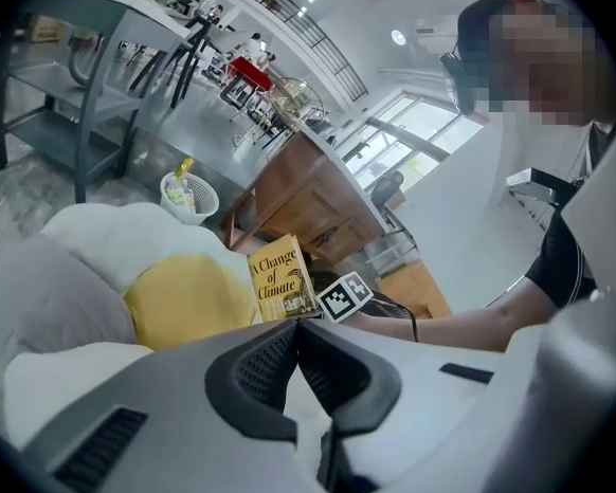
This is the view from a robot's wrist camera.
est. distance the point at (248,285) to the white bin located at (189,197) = 0.5 metres.
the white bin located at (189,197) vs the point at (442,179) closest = The white bin located at (189,197).
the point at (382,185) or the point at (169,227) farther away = The point at (382,185).
